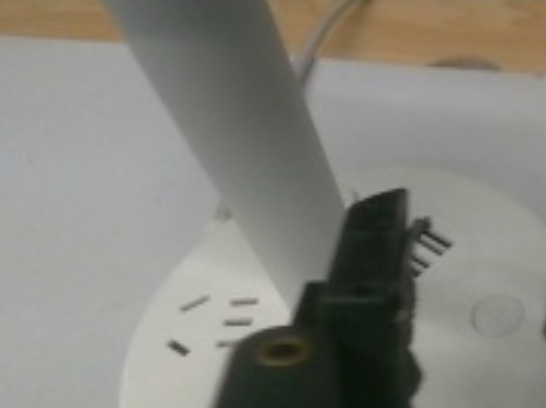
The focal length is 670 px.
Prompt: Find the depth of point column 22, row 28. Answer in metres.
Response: ~0.525 m

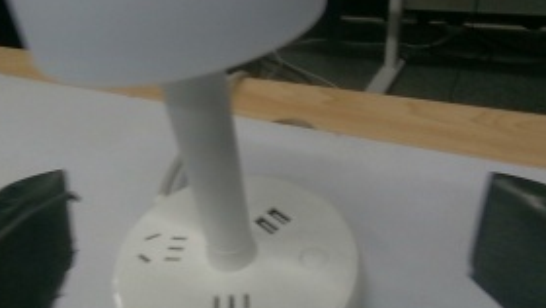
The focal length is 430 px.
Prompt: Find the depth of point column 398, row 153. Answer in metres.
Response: ~0.302 m

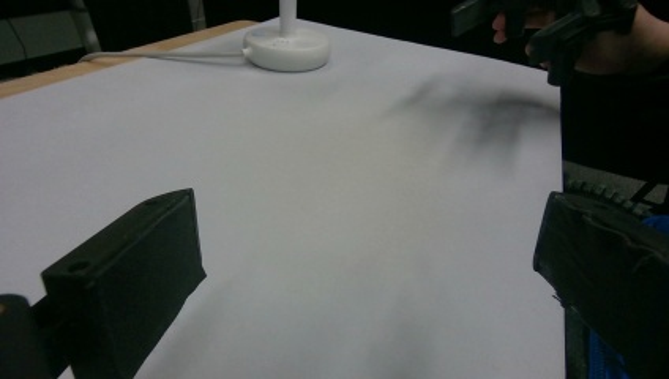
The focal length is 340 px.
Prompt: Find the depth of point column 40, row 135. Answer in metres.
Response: ~0.294 m

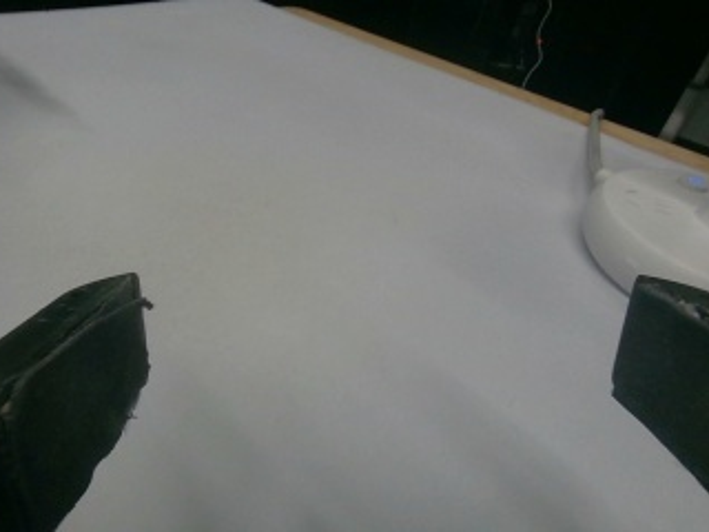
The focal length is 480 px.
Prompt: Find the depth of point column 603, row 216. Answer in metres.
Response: ~0.251 m

